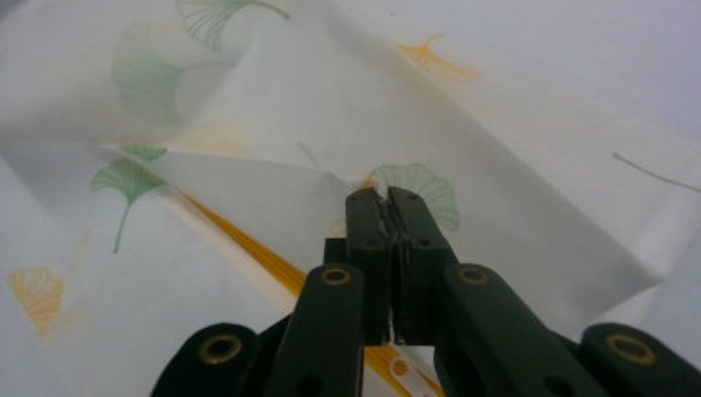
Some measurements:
Judging from the image, how far is the surface at 681,333 from the surface at 27,186 in centimetres? 32.7 cm
The surface at 683,76 is less than 29 cm from camera, true? Write 1 for yes and 0 for no. 1
What's the depth to the surface at 176,161 in centimetres? 19.9 cm
Has the surface at 663,222 got more than 9 cm of space between it and the camera? Write 1 for yes and 0 for no. 1
How far back from the surface at 681,333 is the surface at 27,186 along the optical axis in centimetres? 7.9 cm
Along the viewing direction, how far away is the surface at 658,60 in centimetres? 19.7 cm
Work out how far the surface at 498,124 is from the camera's viewpoint. In centimetres, please. 19.5 cm
what is distance between the surface at 683,76 and the surface at 663,222
In centimetres, please. 8.9 cm
